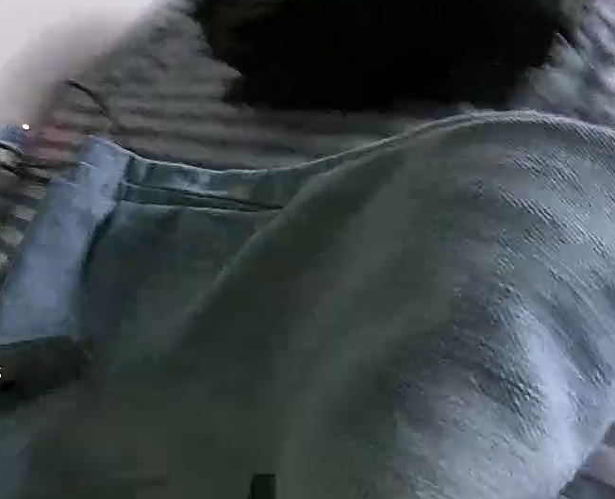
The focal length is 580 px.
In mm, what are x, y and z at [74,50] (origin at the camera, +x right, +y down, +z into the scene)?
(-249, -223, 574)

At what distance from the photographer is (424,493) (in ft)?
0.248

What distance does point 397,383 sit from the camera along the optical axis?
8.7 cm

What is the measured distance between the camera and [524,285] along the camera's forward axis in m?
0.090

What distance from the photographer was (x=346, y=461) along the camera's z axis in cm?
8.3

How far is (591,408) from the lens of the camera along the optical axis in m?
0.088

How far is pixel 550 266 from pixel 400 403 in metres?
0.034

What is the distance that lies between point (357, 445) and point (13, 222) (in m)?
0.416

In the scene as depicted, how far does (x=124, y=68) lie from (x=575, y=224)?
0.520 meters

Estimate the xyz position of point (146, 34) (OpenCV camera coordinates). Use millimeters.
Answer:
(-167, -231, 573)

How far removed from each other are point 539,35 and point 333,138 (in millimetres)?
125

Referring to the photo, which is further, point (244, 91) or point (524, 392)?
point (244, 91)

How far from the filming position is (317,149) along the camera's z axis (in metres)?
0.319

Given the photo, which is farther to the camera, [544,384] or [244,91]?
[244,91]

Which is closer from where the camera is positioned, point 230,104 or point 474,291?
point 474,291

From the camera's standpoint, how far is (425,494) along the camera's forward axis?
0.075m

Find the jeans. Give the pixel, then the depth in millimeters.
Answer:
[445,328], 89 millimeters

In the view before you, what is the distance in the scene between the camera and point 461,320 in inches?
3.48
